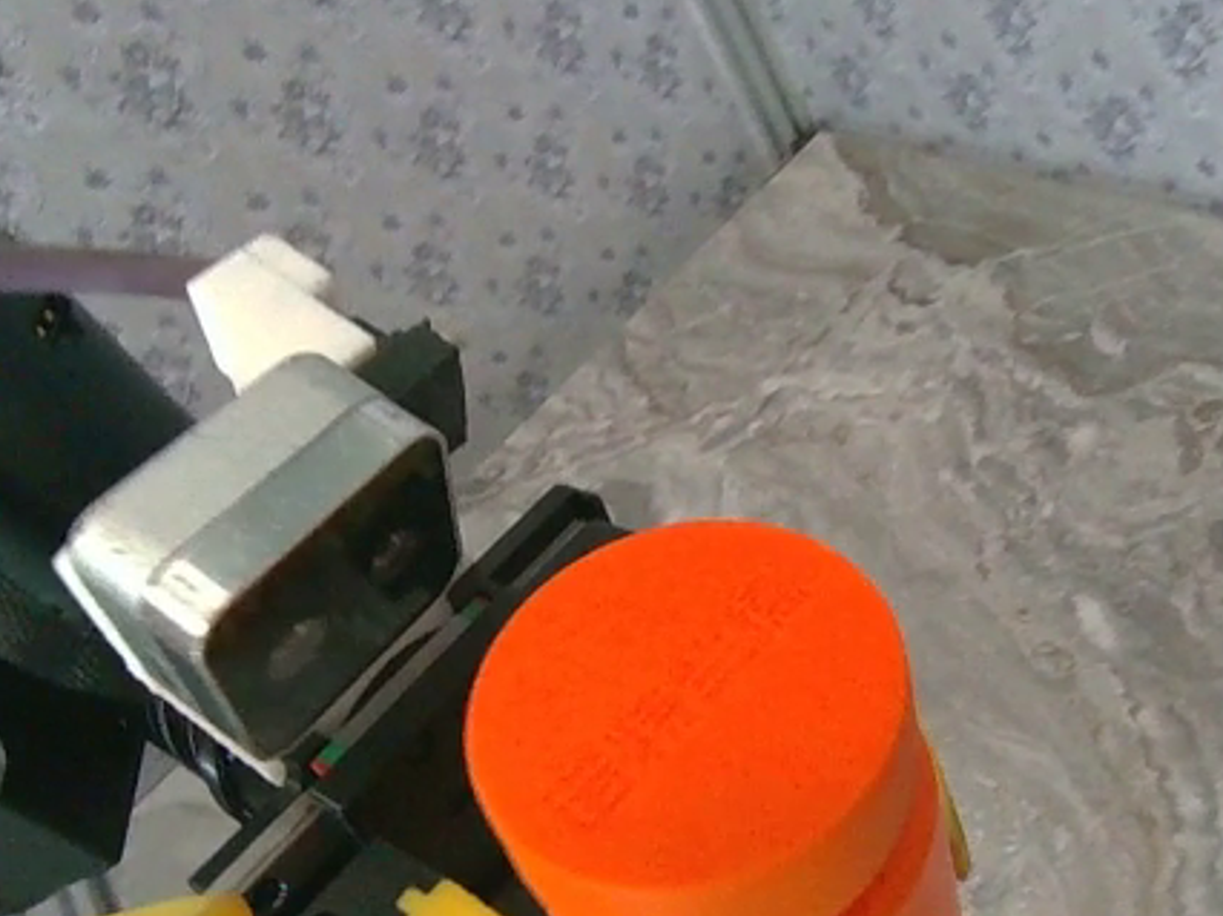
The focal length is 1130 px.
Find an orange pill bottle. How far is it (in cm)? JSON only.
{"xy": [699, 762], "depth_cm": 11.5}
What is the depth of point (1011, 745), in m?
0.494
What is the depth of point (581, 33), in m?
0.783
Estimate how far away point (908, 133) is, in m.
0.823
